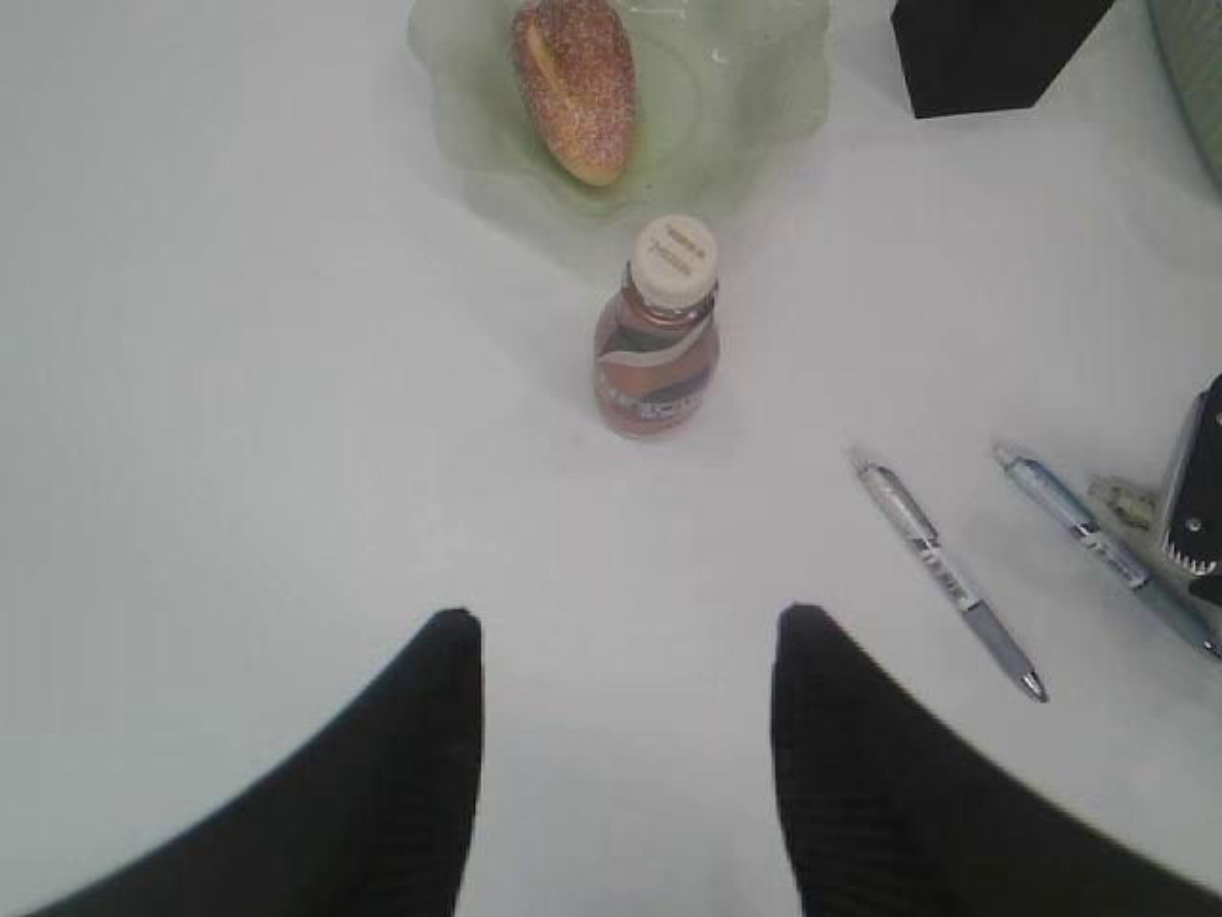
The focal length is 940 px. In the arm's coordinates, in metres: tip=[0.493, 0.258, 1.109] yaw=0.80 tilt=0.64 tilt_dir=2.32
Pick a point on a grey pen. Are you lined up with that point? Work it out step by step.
Grey pen: pixel (884, 486)
Going straight down, the gripper lands at: (587, 686)
Gap right in the image: about 0.151 m
Gap up in the image: about 0.102 m
Image right, in the arm's axes = (cos(yaw), sin(yaw)) = (cos(0.80), sin(0.80)) = (0.697, 0.717)
Image up, in the arm's axes = (-sin(yaw), cos(yaw)) = (-0.717, 0.697)
Move = gap right * image right + gap up * image up = 0.151 * (0.697, 0.717) + 0.102 * (-0.717, 0.697) = (0.032, 0.179) m
Goal = tip + move = (0.493, 0.258) + (0.032, 0.179) = (0.525, 0.437) m
Distance to move = sqrt(0.032^2 + 0.179^2) = 0.182 m
Lined up (within 0.02 m)? 0.182 >= 0.02, so no
